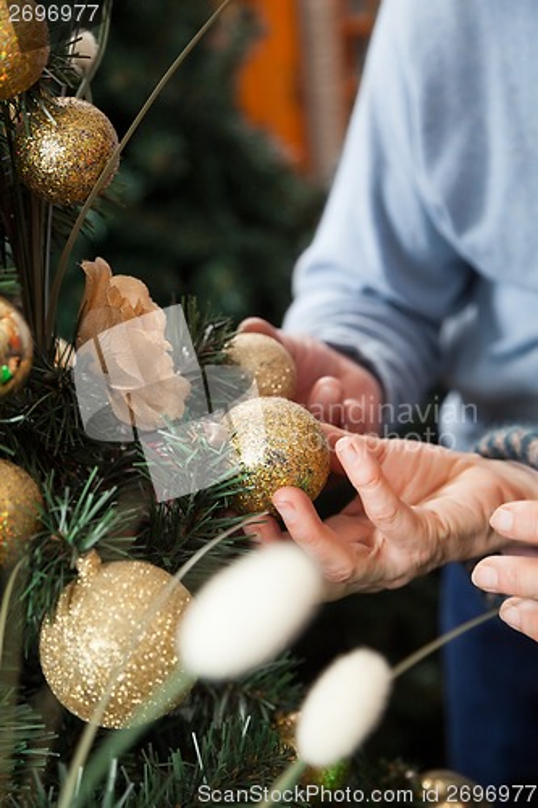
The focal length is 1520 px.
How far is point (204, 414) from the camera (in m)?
0.745
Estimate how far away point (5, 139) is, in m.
0.723
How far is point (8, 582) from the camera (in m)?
0.675
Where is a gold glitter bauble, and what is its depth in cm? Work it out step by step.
Location: (113, 639)
Edge pixels: (88, 719), (138, 561)
Apparent size = √((138 − 88)² + (719 − 561)²) = 166 px
Actual size ≈ 7.3 cm
Depth = focal length × actual size / apparent size = 1520 × 7.3 / 166 = 66.8 cm
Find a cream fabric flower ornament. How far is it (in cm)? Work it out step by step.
Location: (131, 348)
Edge pixels: (96, 259), (162, 425)
Apparent size = √((162 − 96)² + (425 − 259)²) = 179 px
Actual size ≈ 8.5 cm
Depth = focal length × actual size / apparent size = 1520 × 8.5 / 179 = 72.2 cm
